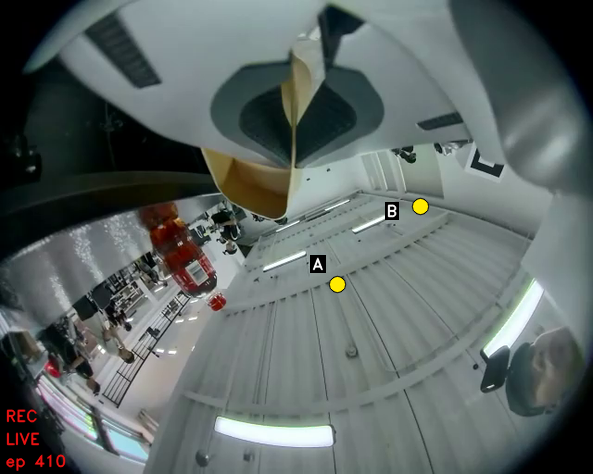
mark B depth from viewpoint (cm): 306
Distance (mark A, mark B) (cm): 329
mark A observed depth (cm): 233
